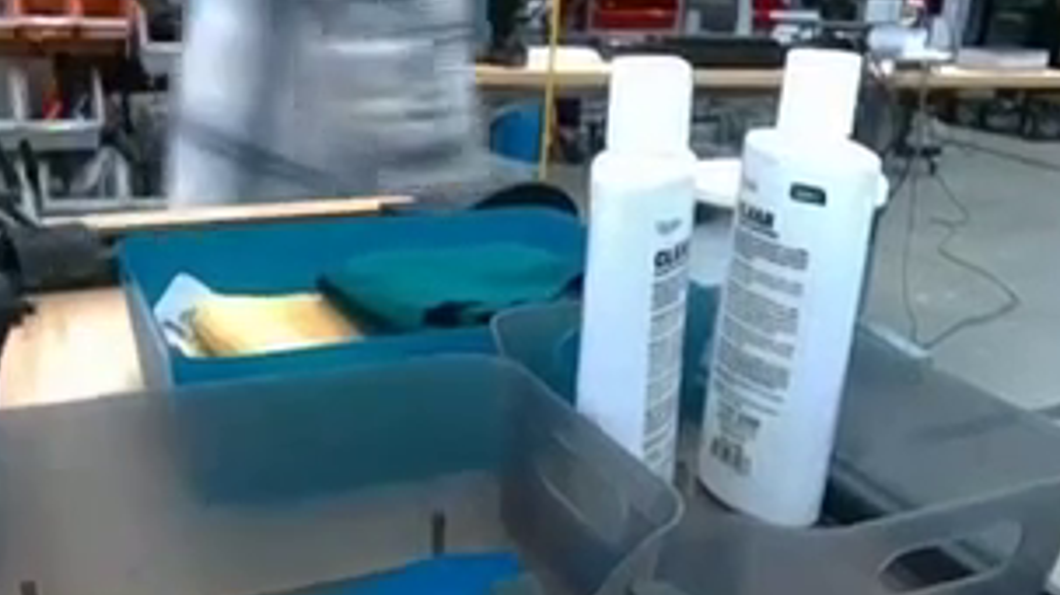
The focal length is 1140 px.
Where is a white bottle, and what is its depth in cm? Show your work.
Pixel: (813, 180)
Edges: (728, 275), (859, 295)
Size in pixels = √((859 - 728)² + (295 - 275)²) = 133 px
Real size ≈ 5.0 cm
Distance from the camera = focal length × real size / size in pixels = 1140 × 5.0 / 133 = 42.9 cm
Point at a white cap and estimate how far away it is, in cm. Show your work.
Pixel: (648, 96)
Edges: (648, 57), (648, 152)
Size in pixels = 152 - 57 = 95 px
Real size ≈ 3.0 cm
Distance from the camera = focal length × real size / size in pixels = 1140 × 3.0 / 95 = 36.0 cm
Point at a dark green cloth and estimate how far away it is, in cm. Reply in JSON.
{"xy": [407, 288], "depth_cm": 55.7}
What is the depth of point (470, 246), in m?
0.64
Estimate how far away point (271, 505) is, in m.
0.39
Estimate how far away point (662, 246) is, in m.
0.37
